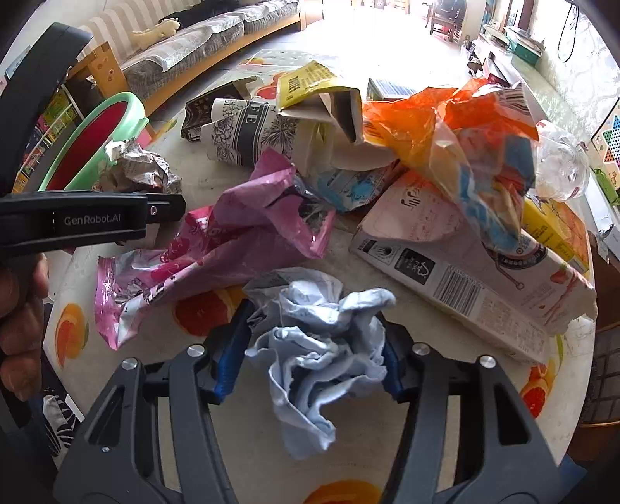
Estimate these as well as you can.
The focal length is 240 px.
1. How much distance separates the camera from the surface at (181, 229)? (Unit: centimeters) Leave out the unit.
11.4
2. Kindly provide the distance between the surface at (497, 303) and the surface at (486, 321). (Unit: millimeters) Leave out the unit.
13
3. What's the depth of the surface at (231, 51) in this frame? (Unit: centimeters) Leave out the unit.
104.7
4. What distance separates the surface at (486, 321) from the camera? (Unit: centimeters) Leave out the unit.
10.0
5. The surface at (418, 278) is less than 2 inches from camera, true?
No.
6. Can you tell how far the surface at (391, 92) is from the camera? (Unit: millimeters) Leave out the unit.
141
